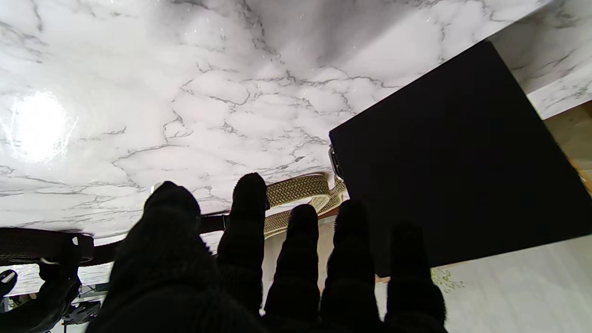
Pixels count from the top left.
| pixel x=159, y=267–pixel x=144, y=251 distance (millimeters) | 7 |
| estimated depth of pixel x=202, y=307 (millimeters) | 50 |
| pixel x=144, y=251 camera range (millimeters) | 61 |
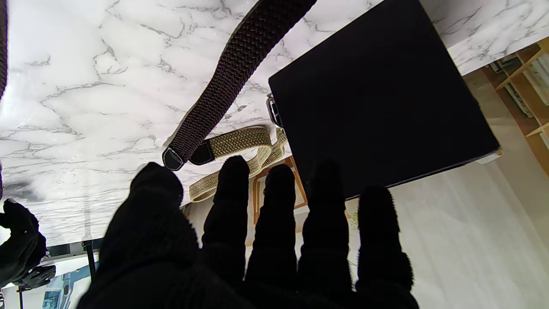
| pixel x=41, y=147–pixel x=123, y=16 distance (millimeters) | 205 |
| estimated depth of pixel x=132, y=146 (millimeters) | 310 |
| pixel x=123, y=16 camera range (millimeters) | 147 |
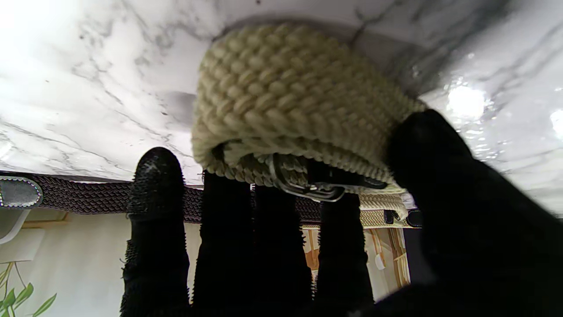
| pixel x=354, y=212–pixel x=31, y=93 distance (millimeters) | 156 |
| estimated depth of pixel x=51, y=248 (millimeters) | 449 |
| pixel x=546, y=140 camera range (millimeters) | 143 |
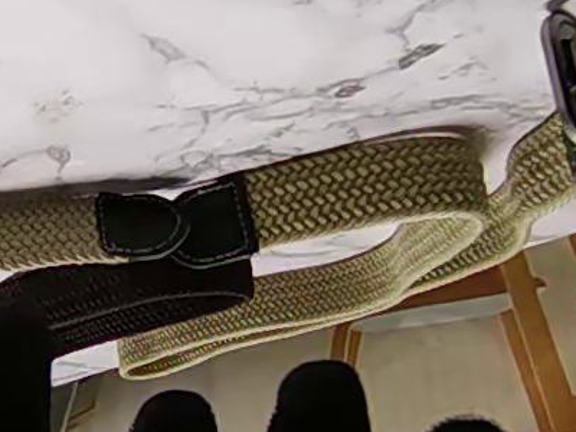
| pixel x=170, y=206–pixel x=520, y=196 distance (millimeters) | 141 |
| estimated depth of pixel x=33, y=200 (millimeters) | 307 |
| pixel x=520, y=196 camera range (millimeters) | 347 |
